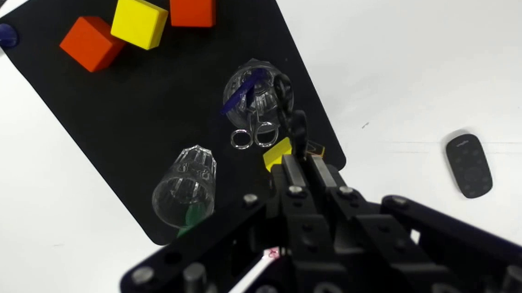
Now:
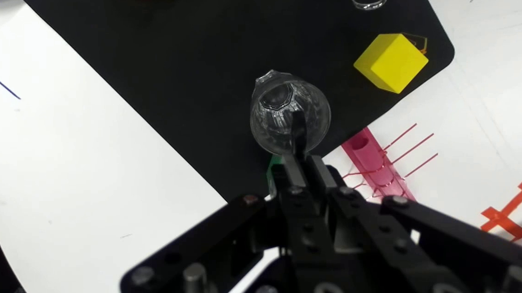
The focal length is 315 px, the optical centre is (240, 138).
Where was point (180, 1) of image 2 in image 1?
[130, 79]
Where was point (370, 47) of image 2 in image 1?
[277, 145]
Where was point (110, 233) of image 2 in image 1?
[45, 240]
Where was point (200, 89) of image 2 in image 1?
[138, 147]
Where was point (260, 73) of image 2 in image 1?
[188, 145]
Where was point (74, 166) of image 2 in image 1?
[24, 182]
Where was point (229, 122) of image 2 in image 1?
[157, 175]
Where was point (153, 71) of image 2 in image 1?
[101, 126]
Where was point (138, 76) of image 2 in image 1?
[88, 126]
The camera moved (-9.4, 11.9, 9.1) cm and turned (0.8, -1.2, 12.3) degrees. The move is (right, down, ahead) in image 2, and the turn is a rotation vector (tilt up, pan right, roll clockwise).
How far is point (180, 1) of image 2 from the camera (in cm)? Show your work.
Match in image 1: (130, 79)
Lens distortion: small
Corrected for the turn = (130, 79) rotated by (-0.8, 1.2, -12.3) degrees = (128, 108)
Parallax in y = 108 - 1 = 107 px
Pixels from centre = 108 - 138 = -30 px
Depth = (focal length * move down - pixels from centre * move ahead) / parallax = (315 * 11.9 - (-30) * 9.1) / 107 = (3748.5 - (-273)) / 107 = 4021.5 / 107 = 37.6 cm
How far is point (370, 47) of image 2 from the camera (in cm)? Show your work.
Match in image 1: (277, 145)
Lens distortion: small
Corrected for the turn = (277, 145) rotated by (-0.8, 1.2, -12.3) degrees = (285, 141)
Parallax in y = 141 - 47 = 94 px
Pixels from centre = 141 - 138 = 3 px
Depth = (focal length * move down - pixels from centre * move ahead) / parallax = (315 * 11.9 - 3 * 9.1) / 94 = (3748.5 - 27.3) / 94 = 3721.2 / 94 = 39.6 cm
